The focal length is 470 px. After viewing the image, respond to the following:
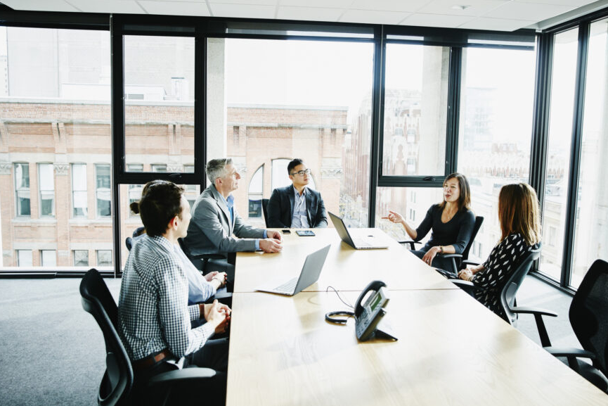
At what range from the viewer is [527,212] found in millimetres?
2862

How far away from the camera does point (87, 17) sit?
5120mm

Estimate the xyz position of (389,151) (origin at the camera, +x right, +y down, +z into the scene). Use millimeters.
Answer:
(1051, -630, 5673)

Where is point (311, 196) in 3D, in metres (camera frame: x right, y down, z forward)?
(0.08, -0.07, 4.71)

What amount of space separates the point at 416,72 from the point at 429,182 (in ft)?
4.46

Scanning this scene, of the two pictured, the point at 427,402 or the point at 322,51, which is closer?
the point at 427,402

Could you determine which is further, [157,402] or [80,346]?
[80,346]

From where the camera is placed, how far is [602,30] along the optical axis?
185 inches

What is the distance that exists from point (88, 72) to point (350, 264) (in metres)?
3.96

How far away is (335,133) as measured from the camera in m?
5.67

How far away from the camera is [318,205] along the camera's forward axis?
15.5 feet

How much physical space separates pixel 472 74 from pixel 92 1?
4.34m

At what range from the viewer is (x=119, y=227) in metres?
5.46

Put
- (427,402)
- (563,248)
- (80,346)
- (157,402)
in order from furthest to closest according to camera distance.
(563,248) > (80,346) > (157,402) > (427,402)

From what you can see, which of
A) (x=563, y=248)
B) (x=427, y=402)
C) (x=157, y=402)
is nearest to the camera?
(x=427, y=402)

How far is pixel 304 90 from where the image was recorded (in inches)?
219

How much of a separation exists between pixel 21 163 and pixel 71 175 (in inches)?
22.5

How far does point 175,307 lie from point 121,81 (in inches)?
161

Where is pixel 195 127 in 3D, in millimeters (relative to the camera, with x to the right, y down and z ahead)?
(-1258, -871, 5390)

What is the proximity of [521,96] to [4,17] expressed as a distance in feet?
19.9

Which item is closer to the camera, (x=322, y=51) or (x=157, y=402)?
(x=157, y=402)

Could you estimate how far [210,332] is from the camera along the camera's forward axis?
2130mm

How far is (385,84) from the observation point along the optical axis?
5.53 meters
